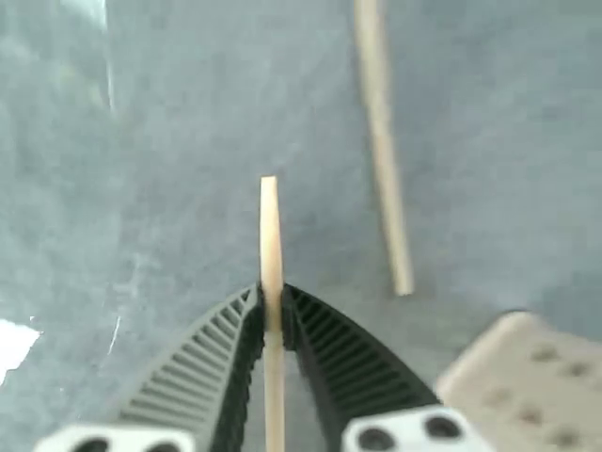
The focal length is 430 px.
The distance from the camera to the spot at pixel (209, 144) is 16 centimeters.
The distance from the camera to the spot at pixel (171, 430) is 7 centimeters.
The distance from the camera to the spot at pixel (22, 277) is 16 centimeters.
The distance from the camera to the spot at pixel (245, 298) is 12 centimeters.
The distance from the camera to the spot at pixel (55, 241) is 16 centimeters.
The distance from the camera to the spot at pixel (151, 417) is 8 centimeters.
